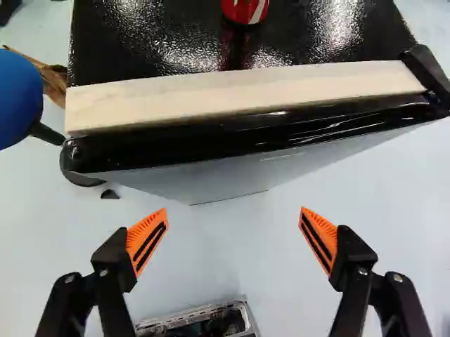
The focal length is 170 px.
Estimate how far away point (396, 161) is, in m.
1.126
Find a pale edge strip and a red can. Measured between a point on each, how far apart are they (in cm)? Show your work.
Pale edge strip: pixel (240, 95), depth: about 18.3 cm
Red can: pixel (244, 9), depth: about 18.7 cm
Gap across the image: about 10.1 cm
Depth gap = 18.7 - 18.3 = 0.4 cm
Straight-line distance = sqrt(gap across the image^2 + depth gap^2) = sqrt(10.1^2 + 0.4^2) = 10.1 cm
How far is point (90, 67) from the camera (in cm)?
18.1
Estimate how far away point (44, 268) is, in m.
0.750
